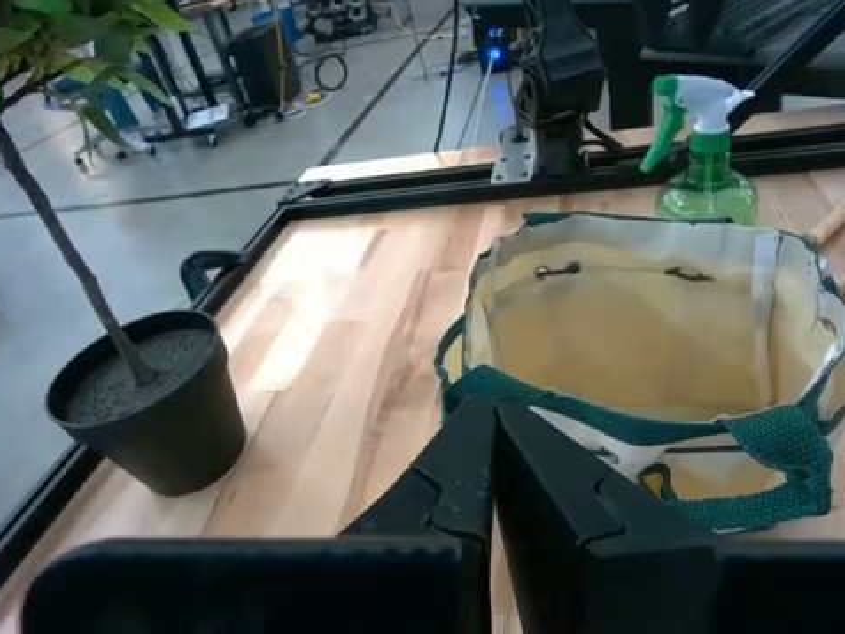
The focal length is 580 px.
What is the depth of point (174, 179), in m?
3.693
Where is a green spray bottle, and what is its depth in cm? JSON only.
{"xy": [707, 192], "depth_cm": 47.8}
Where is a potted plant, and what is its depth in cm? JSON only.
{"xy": [140, 402], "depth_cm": 38.4}
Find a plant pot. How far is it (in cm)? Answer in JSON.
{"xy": [169, 432], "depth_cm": 37.5}
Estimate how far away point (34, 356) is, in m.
2.378
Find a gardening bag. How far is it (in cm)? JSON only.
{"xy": [659, 330], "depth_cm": 34.1}
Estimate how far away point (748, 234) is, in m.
0.292
